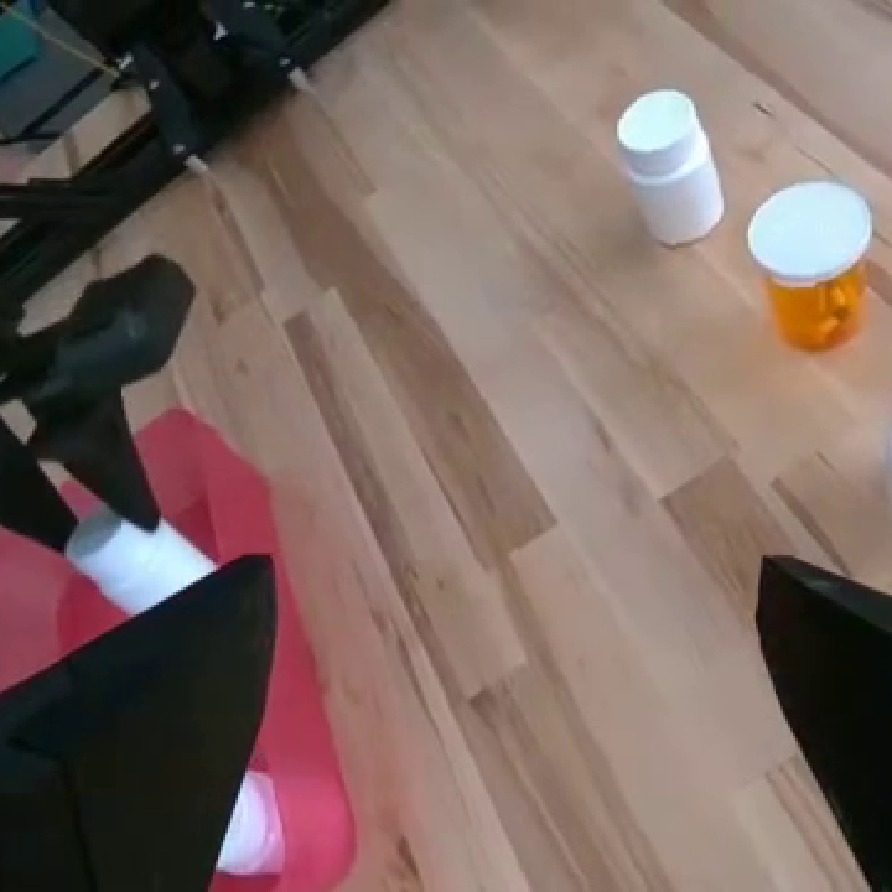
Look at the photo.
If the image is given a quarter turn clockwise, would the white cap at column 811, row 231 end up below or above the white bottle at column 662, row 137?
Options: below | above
below
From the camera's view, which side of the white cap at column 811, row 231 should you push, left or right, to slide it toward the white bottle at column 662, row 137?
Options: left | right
right
